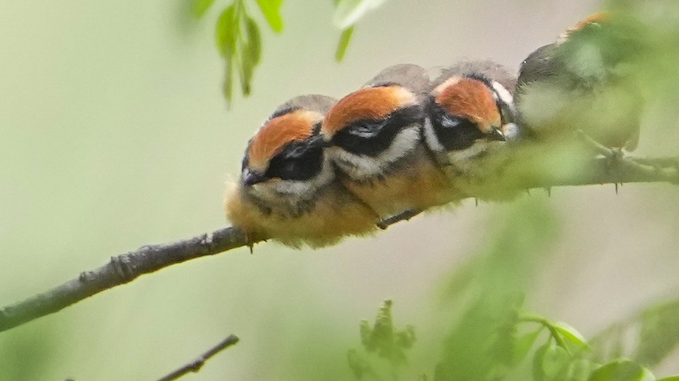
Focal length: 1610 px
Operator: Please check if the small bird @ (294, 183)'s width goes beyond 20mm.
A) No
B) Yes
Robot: B)
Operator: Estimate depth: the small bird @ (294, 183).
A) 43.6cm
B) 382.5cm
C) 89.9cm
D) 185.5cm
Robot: A)
